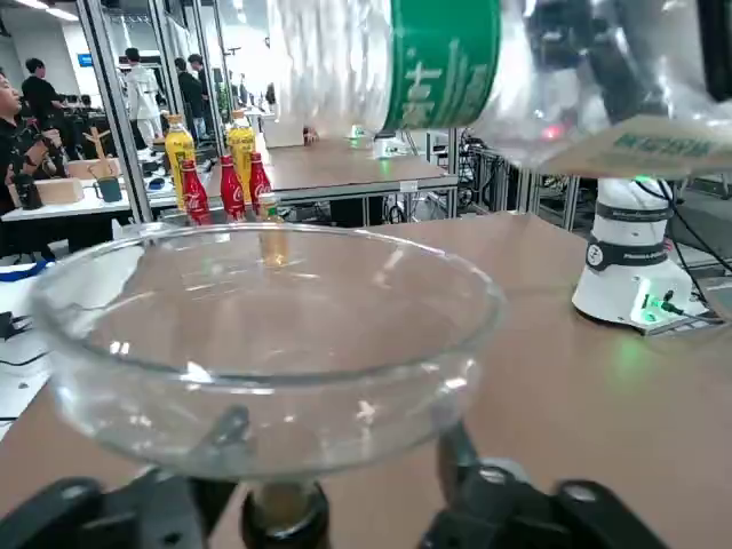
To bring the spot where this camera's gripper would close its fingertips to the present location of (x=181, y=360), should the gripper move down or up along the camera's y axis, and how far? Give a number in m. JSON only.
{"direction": "up", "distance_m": 0.022}

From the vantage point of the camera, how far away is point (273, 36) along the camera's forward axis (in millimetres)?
173

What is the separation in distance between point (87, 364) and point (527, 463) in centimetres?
52.7

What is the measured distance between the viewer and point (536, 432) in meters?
0.555

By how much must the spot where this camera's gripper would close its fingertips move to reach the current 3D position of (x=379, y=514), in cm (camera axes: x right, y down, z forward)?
(2.0, 19.4, 30.7)

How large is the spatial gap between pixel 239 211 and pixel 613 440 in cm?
89.2

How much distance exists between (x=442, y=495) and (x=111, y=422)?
1.520 ft

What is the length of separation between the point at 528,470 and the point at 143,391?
0.514m

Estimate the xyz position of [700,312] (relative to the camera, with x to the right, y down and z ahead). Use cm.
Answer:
(58.2, 5.6, 76.9)

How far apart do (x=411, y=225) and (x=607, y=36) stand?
3.917 feet

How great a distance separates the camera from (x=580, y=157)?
194 mm

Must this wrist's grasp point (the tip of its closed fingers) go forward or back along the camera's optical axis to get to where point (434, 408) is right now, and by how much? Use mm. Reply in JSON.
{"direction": "back", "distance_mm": 57}

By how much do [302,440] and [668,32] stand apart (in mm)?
199

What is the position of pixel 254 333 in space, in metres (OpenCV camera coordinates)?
(-0.045, 0.021, 0.177)

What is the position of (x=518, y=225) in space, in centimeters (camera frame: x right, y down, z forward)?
(44.4, -16.2, 130.6)

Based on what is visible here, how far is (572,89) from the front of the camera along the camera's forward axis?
0.598 ft

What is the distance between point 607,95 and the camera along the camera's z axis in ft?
0.587

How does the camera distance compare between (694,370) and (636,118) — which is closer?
(636,118)

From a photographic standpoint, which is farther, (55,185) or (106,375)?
(55,185)

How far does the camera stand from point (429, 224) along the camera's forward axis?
136.5cm

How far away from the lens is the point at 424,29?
167 millimetres

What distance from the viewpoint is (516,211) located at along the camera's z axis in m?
1.449

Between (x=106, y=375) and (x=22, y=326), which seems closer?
(x=106, y=375)

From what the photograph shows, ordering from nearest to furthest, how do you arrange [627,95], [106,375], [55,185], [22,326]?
[106,375]
[627,95]
[22,326]
[55,185]

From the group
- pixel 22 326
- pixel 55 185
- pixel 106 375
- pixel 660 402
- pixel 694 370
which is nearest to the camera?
pixel 106 375

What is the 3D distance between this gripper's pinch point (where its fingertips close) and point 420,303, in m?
0.051

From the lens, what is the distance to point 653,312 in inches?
29.39
